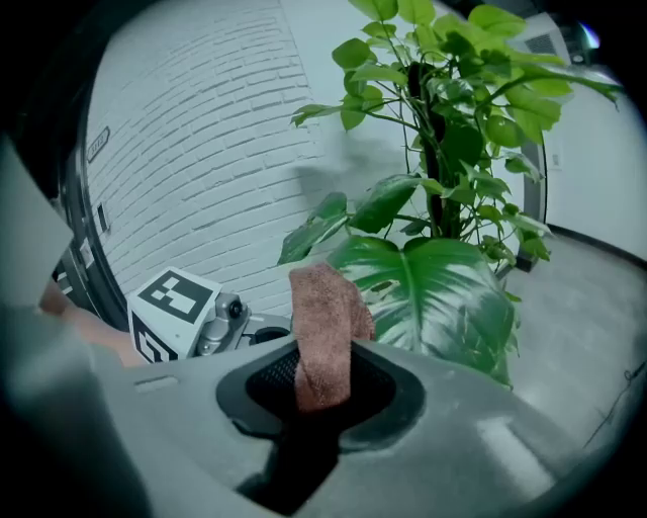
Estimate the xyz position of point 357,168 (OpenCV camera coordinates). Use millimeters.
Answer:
(127, -363, 550)

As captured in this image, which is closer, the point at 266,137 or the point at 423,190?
the point at 266,137

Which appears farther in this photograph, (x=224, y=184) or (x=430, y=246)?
(x=224, y=184)

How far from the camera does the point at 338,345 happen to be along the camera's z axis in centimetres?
8.4

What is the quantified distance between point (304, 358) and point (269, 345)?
0.073ft

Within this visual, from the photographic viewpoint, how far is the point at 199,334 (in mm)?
98

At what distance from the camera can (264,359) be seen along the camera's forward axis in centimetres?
6.7

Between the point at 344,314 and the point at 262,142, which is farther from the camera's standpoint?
the point at 262,142

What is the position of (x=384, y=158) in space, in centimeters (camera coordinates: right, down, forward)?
(24.7, -42.3, 54.7)

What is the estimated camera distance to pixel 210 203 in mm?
492

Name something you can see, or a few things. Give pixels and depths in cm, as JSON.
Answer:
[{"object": "big leaf", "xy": [435, 288], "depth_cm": 12.1}, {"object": "brown cloth", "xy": [326, 319], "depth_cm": 9.3}]

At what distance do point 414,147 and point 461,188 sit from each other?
1.569 ft

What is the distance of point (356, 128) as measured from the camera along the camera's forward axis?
1.613ft

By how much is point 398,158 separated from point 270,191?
55.5 centimetres

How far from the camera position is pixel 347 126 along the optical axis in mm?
397

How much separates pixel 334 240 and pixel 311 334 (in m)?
0.564

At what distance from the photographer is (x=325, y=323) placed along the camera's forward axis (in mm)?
92

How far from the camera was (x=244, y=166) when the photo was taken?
0.476 metres
